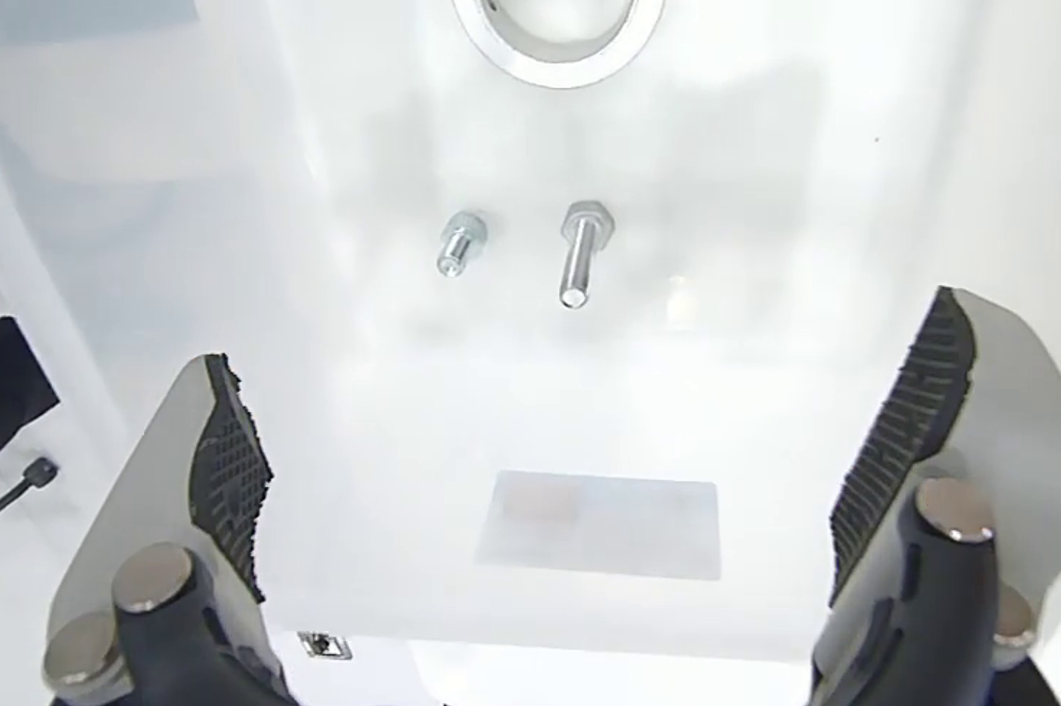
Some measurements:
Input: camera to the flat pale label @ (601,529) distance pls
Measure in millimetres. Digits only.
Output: 178
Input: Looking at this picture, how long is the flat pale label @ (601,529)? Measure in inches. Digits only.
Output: 2.4
